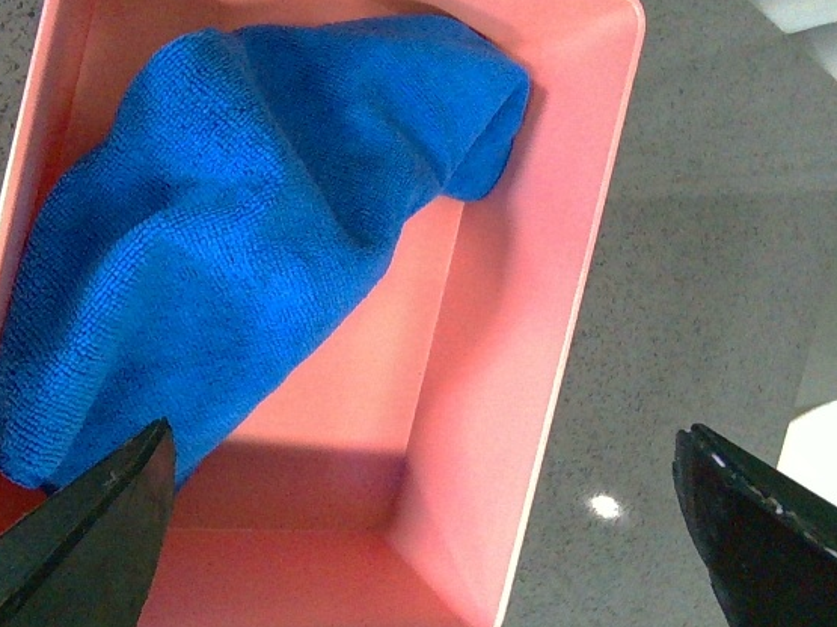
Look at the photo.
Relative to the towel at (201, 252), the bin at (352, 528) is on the right in the image.
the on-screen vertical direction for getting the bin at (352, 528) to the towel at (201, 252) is up
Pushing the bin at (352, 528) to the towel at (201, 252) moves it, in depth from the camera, closer
